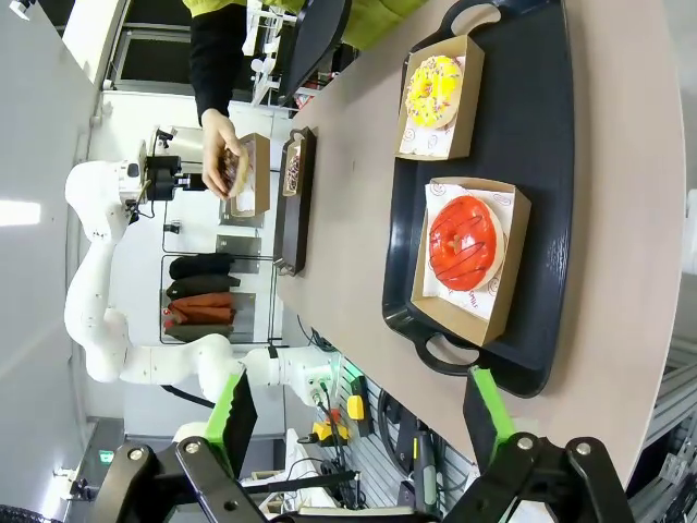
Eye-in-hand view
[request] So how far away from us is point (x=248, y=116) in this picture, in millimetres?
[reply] ~4137 millimetres
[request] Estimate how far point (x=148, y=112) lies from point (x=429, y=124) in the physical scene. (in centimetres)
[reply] ~434.5 centimetres
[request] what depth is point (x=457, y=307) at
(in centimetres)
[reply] ~40.6 centimetres
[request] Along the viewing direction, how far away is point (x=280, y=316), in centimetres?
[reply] ~466.7 centimetres
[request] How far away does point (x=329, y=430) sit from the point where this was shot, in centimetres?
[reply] ~104.9 centimetres
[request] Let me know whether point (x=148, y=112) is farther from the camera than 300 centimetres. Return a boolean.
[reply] true
